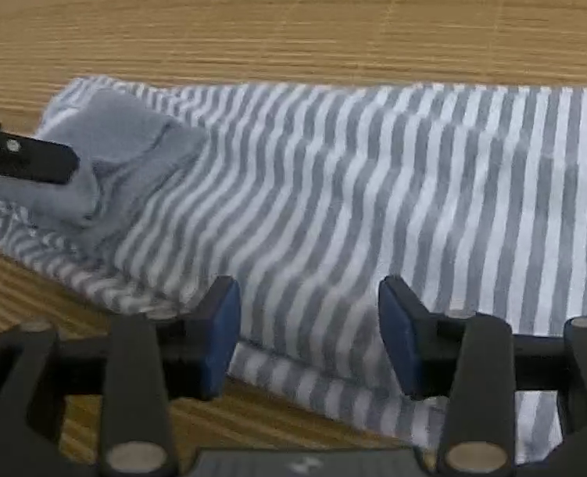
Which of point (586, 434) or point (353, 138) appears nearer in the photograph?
point (586, 434)

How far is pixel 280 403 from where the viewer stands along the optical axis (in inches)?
7.14

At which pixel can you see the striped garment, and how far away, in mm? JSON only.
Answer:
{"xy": [533, 199], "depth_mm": 193}

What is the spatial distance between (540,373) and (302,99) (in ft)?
0.598

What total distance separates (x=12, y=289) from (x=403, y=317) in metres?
0.213

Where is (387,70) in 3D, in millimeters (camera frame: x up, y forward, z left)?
(75, 251, -42)

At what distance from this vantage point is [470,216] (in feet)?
0.645

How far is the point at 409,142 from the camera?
22.1 centimetres

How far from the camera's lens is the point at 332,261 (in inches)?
7.88

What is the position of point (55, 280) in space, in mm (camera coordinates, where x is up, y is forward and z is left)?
(-20, 246, 107)

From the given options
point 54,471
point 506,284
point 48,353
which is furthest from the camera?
point 506,284

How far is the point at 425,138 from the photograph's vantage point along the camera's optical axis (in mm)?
219

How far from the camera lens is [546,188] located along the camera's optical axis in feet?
0.630

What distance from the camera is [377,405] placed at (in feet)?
0.531

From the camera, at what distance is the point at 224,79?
281 millimetres

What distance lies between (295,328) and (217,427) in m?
0.041

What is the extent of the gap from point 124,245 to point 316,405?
109 mm

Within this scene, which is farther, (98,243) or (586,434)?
(98,243)
